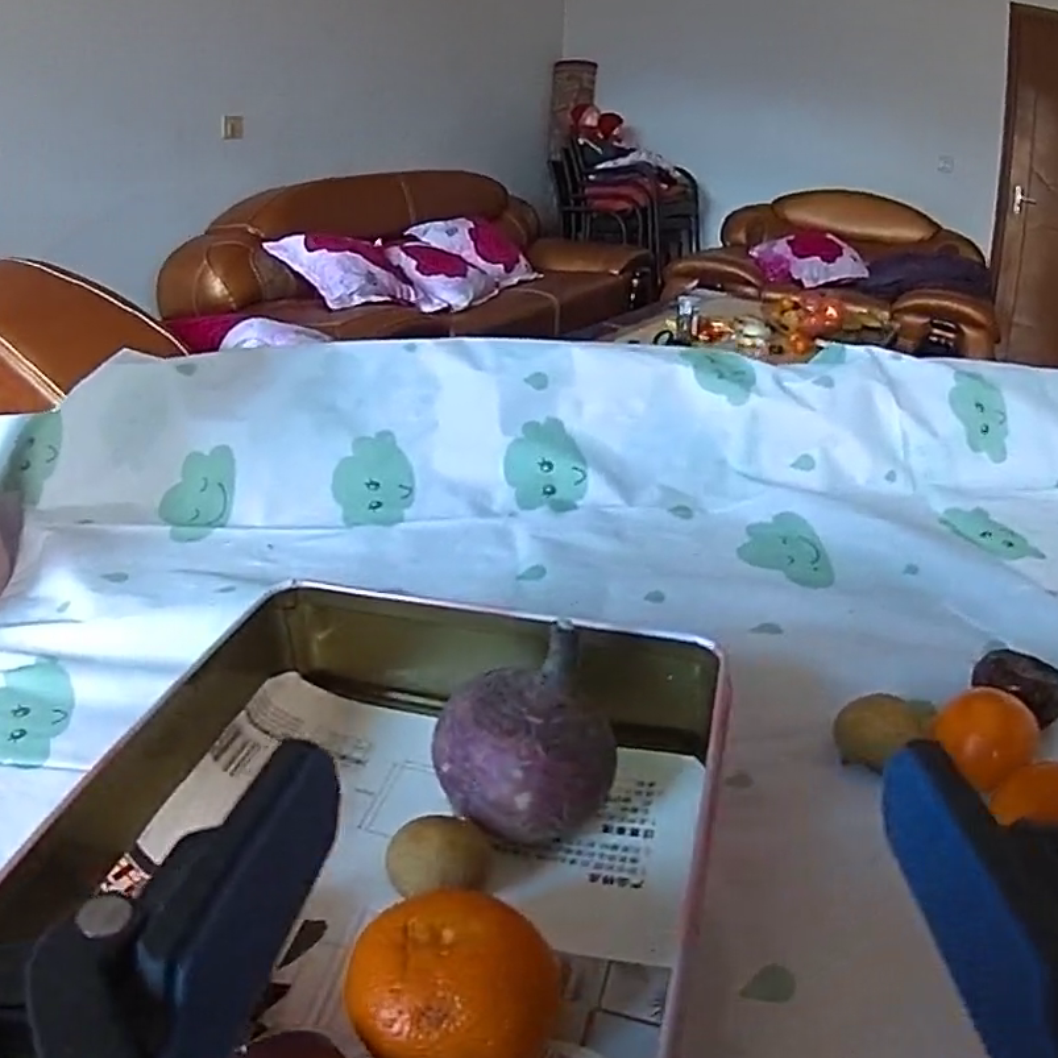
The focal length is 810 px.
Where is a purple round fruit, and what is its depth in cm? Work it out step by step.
Position in the image: (523, 754)
Edge pixels: (485, 674), (584, 823)
Apparent span = √((584 - 485)² + (823 - 674)²) = 179 px
Actual span ≈ 4.7 cm
Depth = focal length · actual span / apparent span = 810 · 4.7 / 179 = 21.3 cm
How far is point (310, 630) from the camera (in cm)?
26.5
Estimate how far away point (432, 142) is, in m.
3.481
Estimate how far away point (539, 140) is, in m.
4.286
